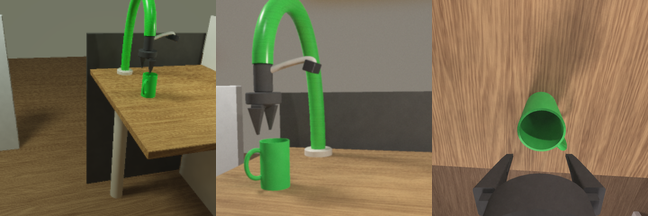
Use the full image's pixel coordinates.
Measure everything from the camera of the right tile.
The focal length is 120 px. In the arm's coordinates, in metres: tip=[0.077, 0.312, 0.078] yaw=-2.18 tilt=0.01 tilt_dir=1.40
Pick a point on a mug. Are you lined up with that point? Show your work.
Mug: pixel (542, 124)
Going straight down, the gripper lands at: (539, 118)
Offset right in the picture ≈ 0.005 m
Offset up in the picture ≈ -0.006 m
Picture right, in the arm's axes = (cos(yaw), sin(yaw)) = (cos(-2.18), sin(-2.18)) = (-0.572, -0.820)
Picture up, in the arm's axes = (-sin(yaw), cos(yaw)) = (0.820, -0.572)
Move = offset right × picture right + offset up × picture up = 0.005 × (-0.572, -0.820) + (-0.006) × (0.820, -0.572) = (-0.008, -0.001) m
Target = tip + move = (0.077, 0.312) + (-0.008, -0.001) = (0.069, 0.311) m
Length of the move = √((-0.008)² + (-0.001)²) = 0.008 m
Lined up (within 0.02 m)? 0.008 < 0.02, so yes
